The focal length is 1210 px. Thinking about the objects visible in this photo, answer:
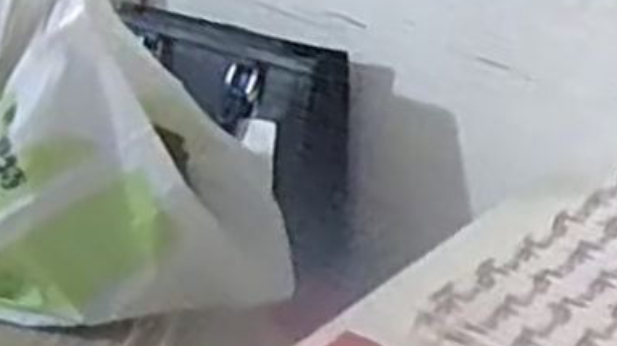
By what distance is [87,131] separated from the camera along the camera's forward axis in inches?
34.09

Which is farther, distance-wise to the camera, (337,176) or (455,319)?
(337,176)

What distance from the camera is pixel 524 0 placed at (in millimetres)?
969

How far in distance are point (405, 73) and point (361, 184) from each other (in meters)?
0.10

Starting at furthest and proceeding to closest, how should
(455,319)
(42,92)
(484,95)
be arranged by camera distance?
1. (484,95)
2. (42,92)
3. (455,319)

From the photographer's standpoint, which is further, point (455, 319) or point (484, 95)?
point (484, 95)

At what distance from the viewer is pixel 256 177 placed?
1.05 metres

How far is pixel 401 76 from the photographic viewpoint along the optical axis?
3.443ft

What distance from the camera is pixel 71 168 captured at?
87.8 cm

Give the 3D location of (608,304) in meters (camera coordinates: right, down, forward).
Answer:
(0.177, 0.078, 0.723)

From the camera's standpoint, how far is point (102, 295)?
917mm

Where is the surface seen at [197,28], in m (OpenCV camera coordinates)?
(-0.099, -0.129, 1.079)

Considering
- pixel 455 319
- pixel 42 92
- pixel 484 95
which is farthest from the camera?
pixel 484 95

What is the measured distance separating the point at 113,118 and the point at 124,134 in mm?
14

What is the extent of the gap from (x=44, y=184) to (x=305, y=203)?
26.1cm

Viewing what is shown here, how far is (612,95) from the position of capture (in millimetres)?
931

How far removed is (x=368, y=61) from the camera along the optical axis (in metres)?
1.06

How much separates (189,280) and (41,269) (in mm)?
114

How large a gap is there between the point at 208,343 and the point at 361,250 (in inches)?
7.38

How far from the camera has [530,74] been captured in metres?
0.98

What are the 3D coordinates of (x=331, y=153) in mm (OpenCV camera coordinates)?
(19, -17, 1058)

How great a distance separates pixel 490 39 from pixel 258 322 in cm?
29.7
